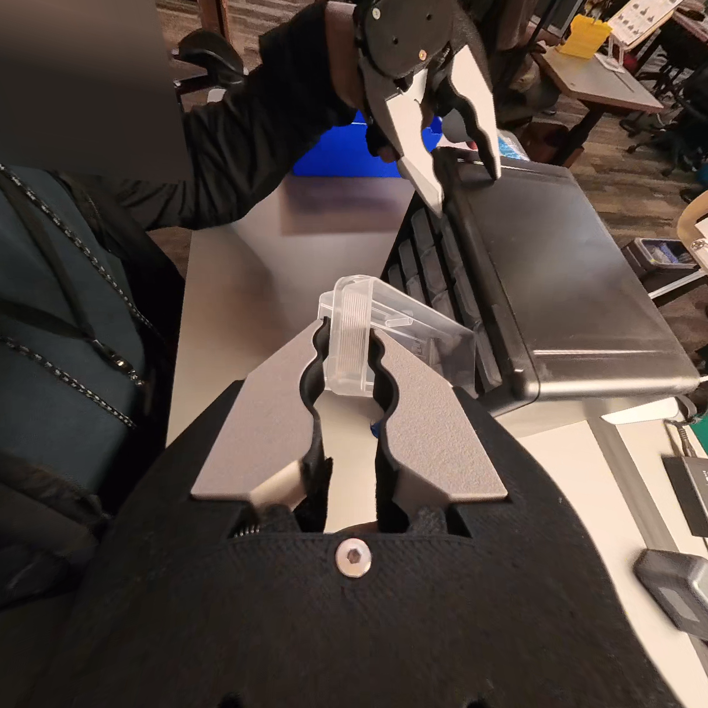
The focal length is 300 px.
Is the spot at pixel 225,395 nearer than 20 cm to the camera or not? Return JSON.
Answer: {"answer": true}
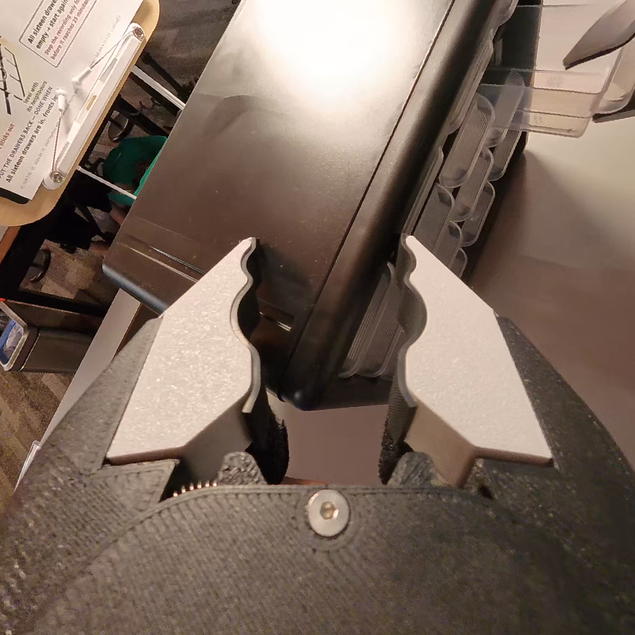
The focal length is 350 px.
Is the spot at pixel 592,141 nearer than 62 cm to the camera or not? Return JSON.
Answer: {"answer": true}
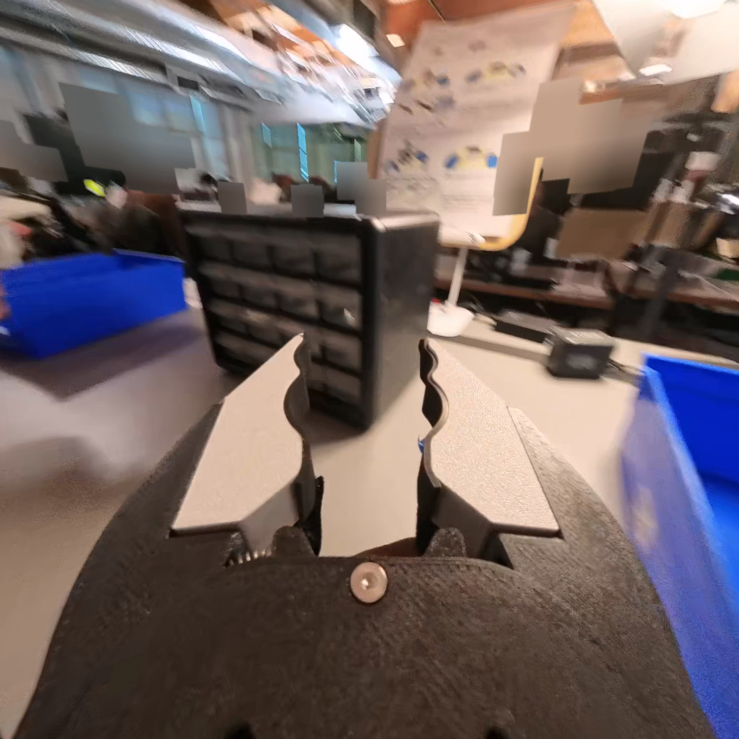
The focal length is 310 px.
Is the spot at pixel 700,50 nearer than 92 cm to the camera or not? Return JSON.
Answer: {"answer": true}
